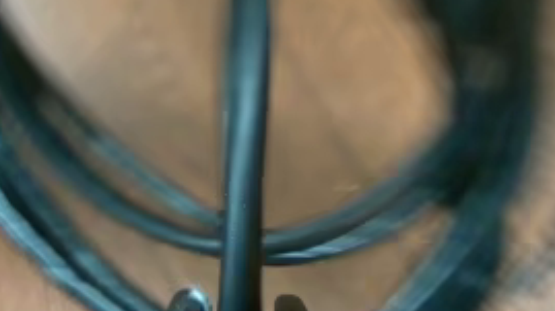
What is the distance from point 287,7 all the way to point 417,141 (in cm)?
15.2

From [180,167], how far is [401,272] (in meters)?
0.166

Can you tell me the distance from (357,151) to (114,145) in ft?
0.590

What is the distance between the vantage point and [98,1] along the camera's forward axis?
56.4 centimetres

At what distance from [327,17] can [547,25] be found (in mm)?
151

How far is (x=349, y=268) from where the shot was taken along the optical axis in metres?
0.401

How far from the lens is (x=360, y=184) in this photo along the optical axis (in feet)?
1.384

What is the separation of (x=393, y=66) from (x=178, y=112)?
0.513ft

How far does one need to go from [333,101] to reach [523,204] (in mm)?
137

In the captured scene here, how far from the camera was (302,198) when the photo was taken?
0.428m

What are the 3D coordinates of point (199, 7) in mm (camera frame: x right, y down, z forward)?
(-63, -119, 527)

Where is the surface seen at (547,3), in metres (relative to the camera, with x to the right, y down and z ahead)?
(0.180, -0.102, 0.441)

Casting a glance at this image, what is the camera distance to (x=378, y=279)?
394mm

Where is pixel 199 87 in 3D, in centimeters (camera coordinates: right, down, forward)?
(-5.8, -5.1, 49.1)

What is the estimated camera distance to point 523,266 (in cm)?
37.5

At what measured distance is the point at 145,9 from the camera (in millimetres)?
542

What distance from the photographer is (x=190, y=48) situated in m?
0.510

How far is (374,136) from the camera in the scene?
43.4 centimetres
